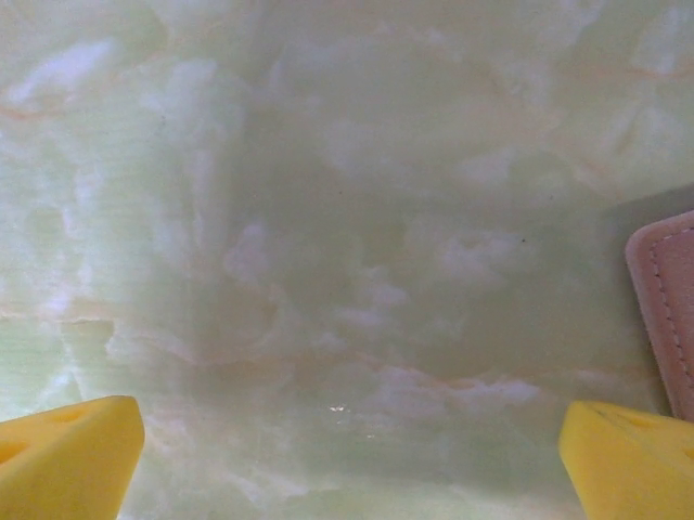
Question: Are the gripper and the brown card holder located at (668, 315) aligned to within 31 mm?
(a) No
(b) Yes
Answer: a

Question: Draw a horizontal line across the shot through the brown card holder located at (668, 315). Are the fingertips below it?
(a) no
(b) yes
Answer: b

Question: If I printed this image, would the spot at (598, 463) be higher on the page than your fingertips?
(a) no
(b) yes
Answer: a

